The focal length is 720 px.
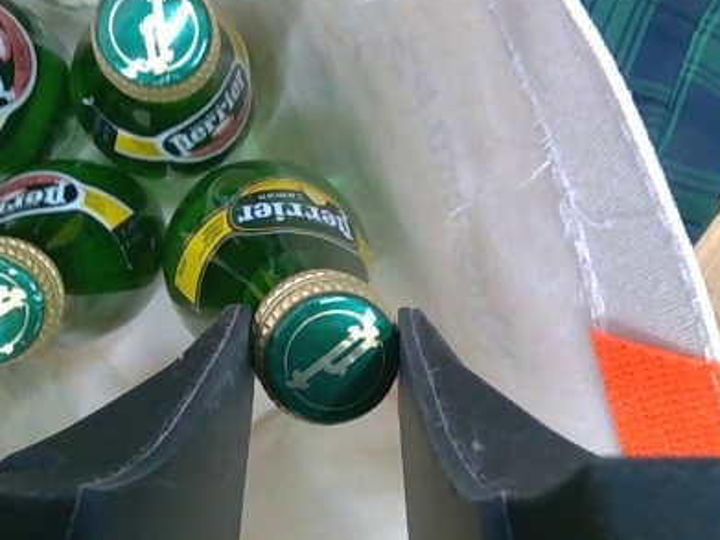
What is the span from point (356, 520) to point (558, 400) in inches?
6.01

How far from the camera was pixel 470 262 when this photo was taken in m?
0.190

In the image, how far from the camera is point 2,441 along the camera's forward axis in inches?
8.61

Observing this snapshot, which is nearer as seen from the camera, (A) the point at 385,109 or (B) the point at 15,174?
(A) the point at 385,109

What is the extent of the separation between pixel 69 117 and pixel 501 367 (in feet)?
0.577

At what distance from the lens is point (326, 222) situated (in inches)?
7.45

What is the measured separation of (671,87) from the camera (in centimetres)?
34.1

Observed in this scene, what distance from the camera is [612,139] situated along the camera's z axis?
0.395ft

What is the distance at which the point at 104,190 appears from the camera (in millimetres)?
235

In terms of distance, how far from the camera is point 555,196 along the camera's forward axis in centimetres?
14.4

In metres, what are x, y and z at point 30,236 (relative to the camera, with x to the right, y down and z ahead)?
(-0.089, -0.009, 0.194)

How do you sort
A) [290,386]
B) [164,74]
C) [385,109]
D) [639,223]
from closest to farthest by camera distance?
[290,386] → [639,223] → [164,74] → [385,109]

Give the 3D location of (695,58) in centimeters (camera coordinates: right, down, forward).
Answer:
(16.3, -10.3, 34.4)

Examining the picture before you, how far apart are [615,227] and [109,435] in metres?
0.095

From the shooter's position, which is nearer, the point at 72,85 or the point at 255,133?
the point at 72,85

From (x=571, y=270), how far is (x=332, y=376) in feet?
0.225

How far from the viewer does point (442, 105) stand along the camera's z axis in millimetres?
167

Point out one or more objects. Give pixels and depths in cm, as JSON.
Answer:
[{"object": "green Perrier bottle", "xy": [247, 247], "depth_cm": 18.2}]
